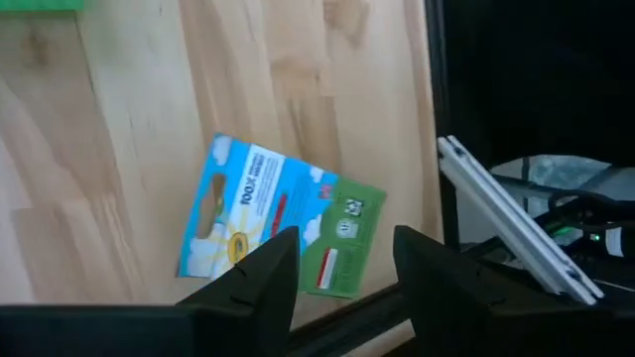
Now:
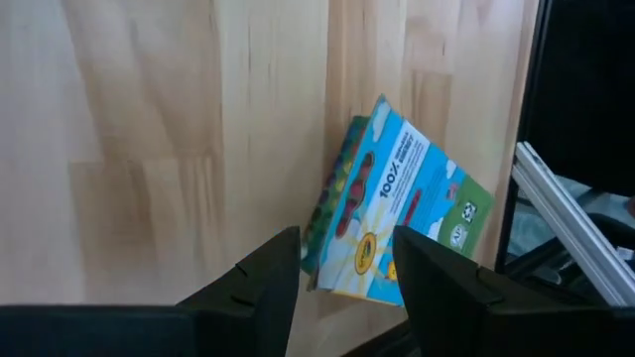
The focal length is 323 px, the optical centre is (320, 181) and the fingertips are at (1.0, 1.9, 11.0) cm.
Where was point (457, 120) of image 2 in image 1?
[351, 130]
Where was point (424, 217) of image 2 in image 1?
[297, 216]
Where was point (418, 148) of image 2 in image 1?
[272, 163]
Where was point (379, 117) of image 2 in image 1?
[219, 147]
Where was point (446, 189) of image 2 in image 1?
[317, 191]
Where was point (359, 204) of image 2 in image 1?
[219, 212]
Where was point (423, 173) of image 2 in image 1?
[284, 181]
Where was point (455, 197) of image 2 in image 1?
[332, 196]
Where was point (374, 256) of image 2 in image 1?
[248, 250]
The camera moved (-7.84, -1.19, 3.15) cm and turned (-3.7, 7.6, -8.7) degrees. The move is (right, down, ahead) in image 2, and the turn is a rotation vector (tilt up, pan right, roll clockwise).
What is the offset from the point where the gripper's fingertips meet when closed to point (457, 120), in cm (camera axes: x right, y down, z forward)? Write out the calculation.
Same point in image 1: (351, 130)
Lens distortion: small
With the camera's turn undone = (351, 130) rotated by (3.7, -7.6, 8.7) degrees = (317, 111)
Shift in x = 317 - 457 = -140 px
Pixels from centre = 317 - 320 = -3 px
Depth = (focal length * move right - pixels from centre * move ahead) / shift = (323 * (-7.84) - (-3) * 3.15) / (-140) = (-2532.32 - (-9.45)) / (-140) = -2522.87 / (-140) = 18.0 cm
Right of the camera = (x - centre x) * depth / focal length = (457 - 320) * 18.0 / 323 = 7.6 cm
Down from the camera = (y - centre y) * depth / focal length = (120 - 181) * 18.0 / 323 = -3.4 cm
From the fingertips = (right, down, depth) - fingertips = (7.6, -3.4, 18.0) - (1.0, 1.9, 11.0) = (6.6, -5.3, 7.0) cm
Between the fingers? no
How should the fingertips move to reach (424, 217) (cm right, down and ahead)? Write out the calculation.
Same point in image 1: (297, 216)
Lens distortion: small
With the camera's turn undone = (297, 216) rotated by (3.7, -7.6, 8.7) degrees = (250, 188)
Shift in x = 250 - 424 = -174 px
Pixels from centre = 250 - 320 = -70 px
Depth = (focal length * move right - pixels from centre * move ahead) / shift = (323 * (-7.84) - (-70) * 3.15) / (-174) = (-2532.32 - (-220.5)) / (-174) = -2311.82 / (-174) = 13.3 cm
Right of the camera = (x - centre x) * depth / focal length = (424 - 320) * 13.3 / 323 = 4.3 cm
Down from the camera = (y - centre y) * depth / focal length = (217 - 181) * 13.3 / 323 = 1.5 cm
From the fingertips = (right, down, depth) - fingertips = (4.3, 1.5, 13.3) - (1.0, 1.9, 11.0) = (3.3, -0.4, 2.3) cm
Between the fingers? no
